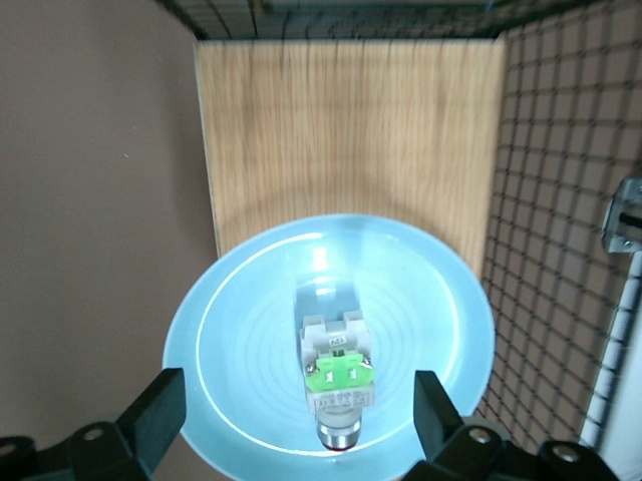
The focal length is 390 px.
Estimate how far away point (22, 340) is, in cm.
37.0
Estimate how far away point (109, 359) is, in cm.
38.8
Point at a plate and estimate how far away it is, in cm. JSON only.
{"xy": [422, 301], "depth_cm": 21.9}
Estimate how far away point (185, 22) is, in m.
0.15
